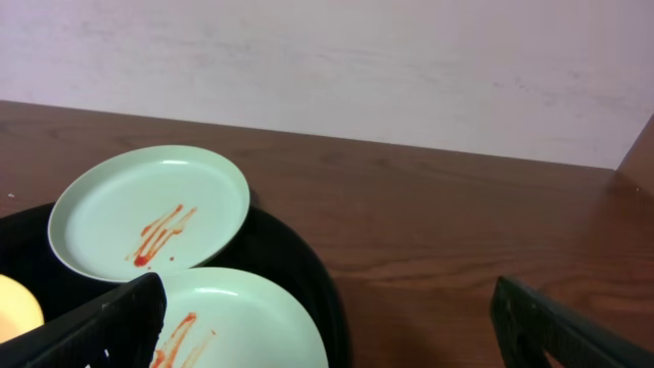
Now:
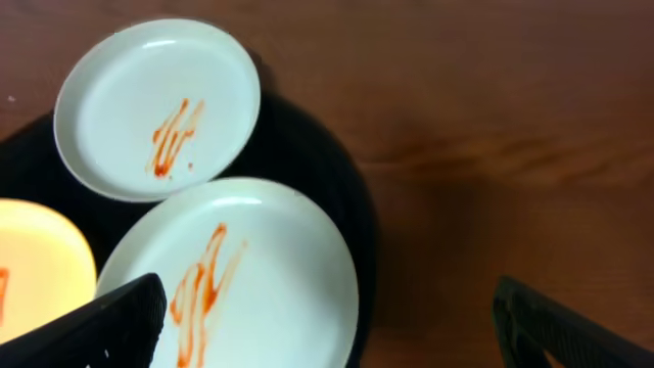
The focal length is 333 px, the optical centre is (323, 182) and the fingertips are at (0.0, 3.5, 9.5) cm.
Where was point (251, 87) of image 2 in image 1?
[241, 201]
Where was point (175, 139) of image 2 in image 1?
[162, 235]
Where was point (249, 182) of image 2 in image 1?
[230, 272]
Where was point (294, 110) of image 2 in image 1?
[276, 224]
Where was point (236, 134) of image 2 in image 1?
[221, 236]
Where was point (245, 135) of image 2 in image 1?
[230, 235]
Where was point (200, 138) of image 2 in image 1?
[186, 237]
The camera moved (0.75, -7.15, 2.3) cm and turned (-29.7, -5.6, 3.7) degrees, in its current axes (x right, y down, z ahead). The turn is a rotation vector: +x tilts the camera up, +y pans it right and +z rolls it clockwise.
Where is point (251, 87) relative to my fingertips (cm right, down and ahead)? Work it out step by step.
Match in image 1: (241, 201)
Lens distortion: small
With the camera's turn undone = (241, 201) rotated by (29.7, 5.6, -3.7) degrees = (264, 23)
Disparity in y = 23 - 87 = -64 px
Pixels from centre = 23 - 182 = -159 px
Depth = (focal length × move down - pixels from centre × move ahead) / disparity = (333 × (-7.15) - (-159) × 2.3) / (-64) = (-2380.95 - (-365.7)) / (-64) = -2015.25 / (-64) = 31.5 cm
Right of the camera = (x - centre x) × depth / focal length = (251 - 323) × 31.5 / 333 = -6.8 cm
Down from the camera = (y - centre y) × depth / focal length = (87 - 182) × 31.5 / 333 = -9.0 cm
Offset = (right, down, depth) - fingertips = (-6.8, -9.0, 31.5) - (0.0, 3.5, 9.5) = (-6.8, -12.5, 22.0) cm
Is that point where the fingertips would close? no
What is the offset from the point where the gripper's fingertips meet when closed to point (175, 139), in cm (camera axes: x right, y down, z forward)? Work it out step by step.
Match in image 1: (162, 235)
Lens distortion: small
With the camera's turn undone = (162, 235) rotated by (29.7, 5.6, -3.7) degrees = (193, 68)
Disparity in y = 68 - 139 = -71 px
Pixels from centre = 68 - 182 = -114 px
Depth = (focal length × move down - pixels from centre × move ahead) / disparity = (333 × (-7.15) - (-114) × 2.3) / (-71) = (-2380.95 - (-262.2)) / (-71) = -2118.75 / (-71) = 29.8 cm
Right of the camera ≈ -13.5 cm
Down from the camera ≈ -3.9 cm
Offset = (right, down, depth) - fingertips = (-13.5, -3.9, 29.8) - (0.0, 3.5, 9.5) = (-13.5, -7.4, 20.3) cm
Is that point where the fingertips would close? no
